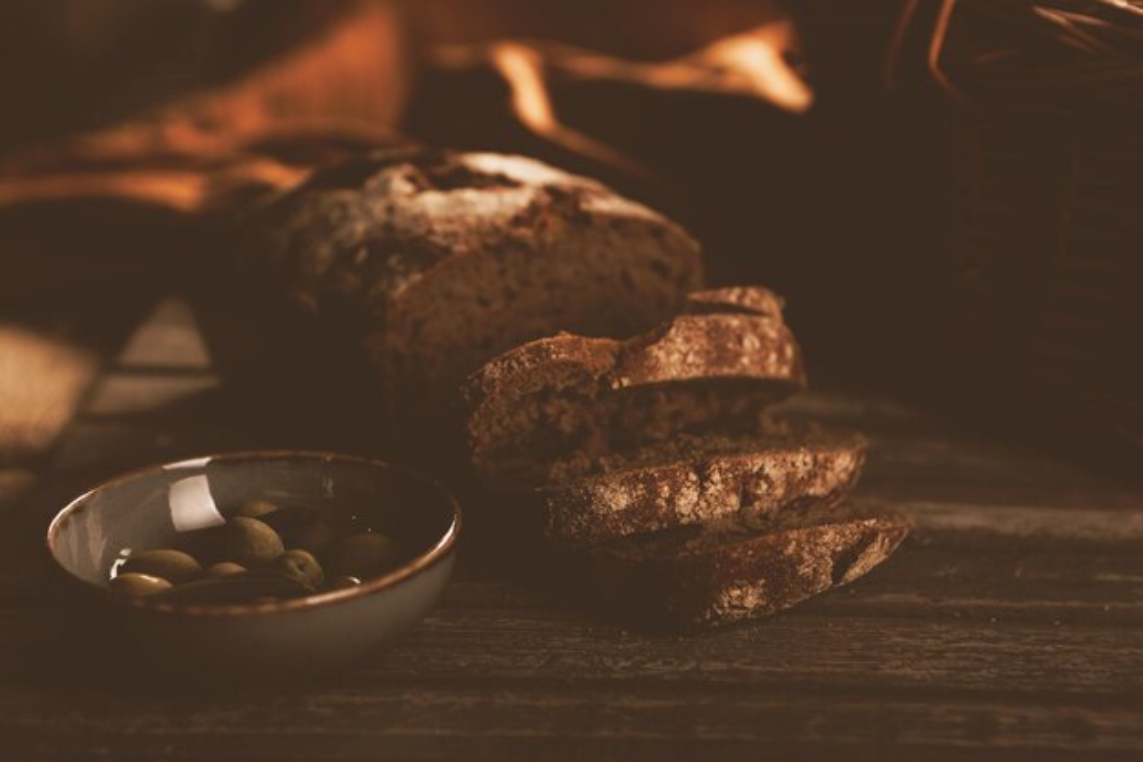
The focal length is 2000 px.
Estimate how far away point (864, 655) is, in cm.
65.3
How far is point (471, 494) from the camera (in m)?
0.725
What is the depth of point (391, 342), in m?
0.783
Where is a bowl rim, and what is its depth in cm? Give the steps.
Location: (283, 603)
Edges: (46, 545), (459, 530)
Span in pixels = √((459 - 46)² + (545 - 530)²) = 413 px
Physical span ≈ 12.7 cm
Distance = focal length · physical span / span in pixels = 2000 · 12.7 / 413 = 61.5 cm
